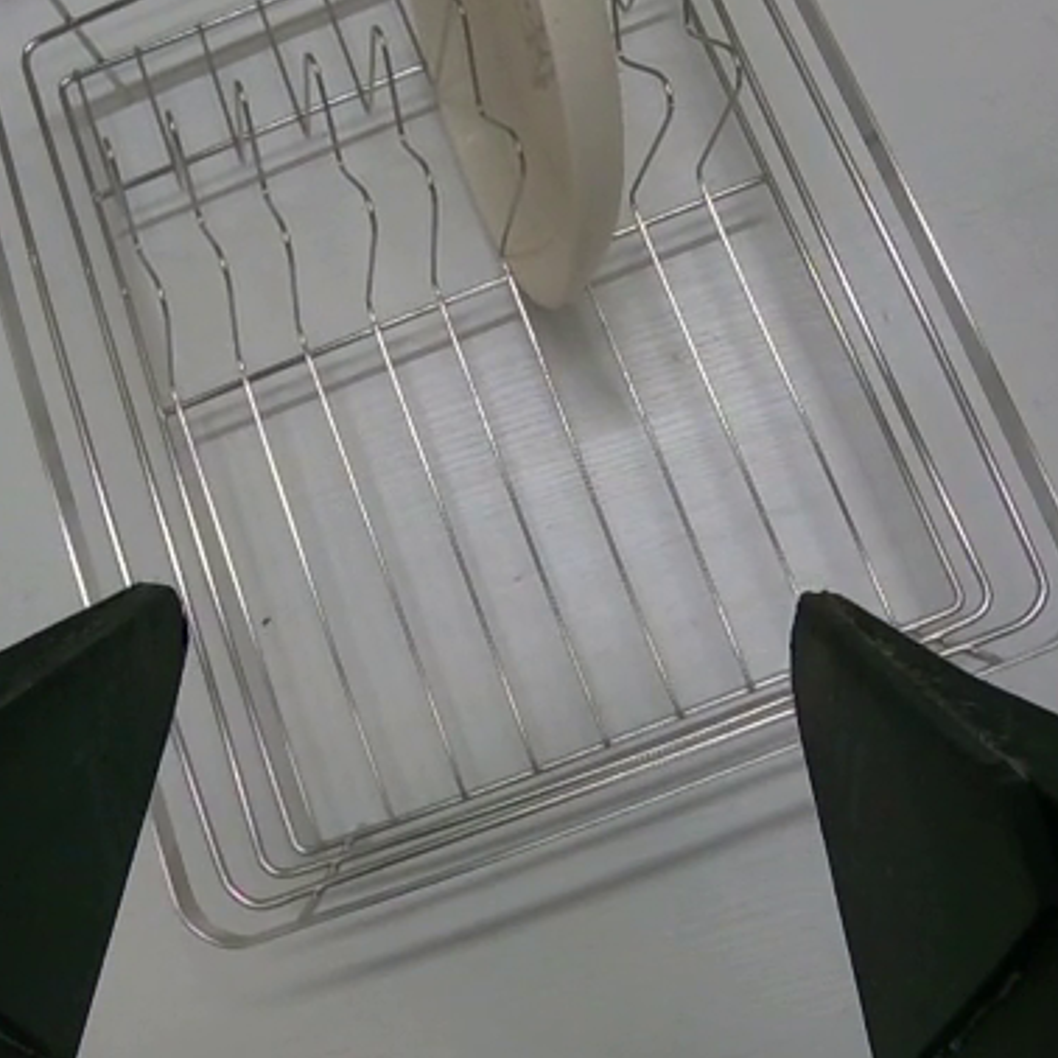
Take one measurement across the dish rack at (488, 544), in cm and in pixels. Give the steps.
True size ≈ 39.9 cm
Edge pixels: (40, 445), (891, 156)
Apparent size = √((891 - 40)² + (445 - 156)²) = 899 px
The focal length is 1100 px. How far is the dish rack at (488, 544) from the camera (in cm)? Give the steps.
Distance from the camera = focal length × true size / apparent size = 1100 × 39.9 / 899 = 48.8 cm
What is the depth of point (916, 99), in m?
0.483
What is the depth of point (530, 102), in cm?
39.7
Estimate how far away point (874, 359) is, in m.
0.464
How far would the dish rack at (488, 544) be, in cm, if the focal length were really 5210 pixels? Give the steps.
Distance from the camera = focal length × true size / apparent size = 5210 × 39.9 / 899 = 231.2 cm
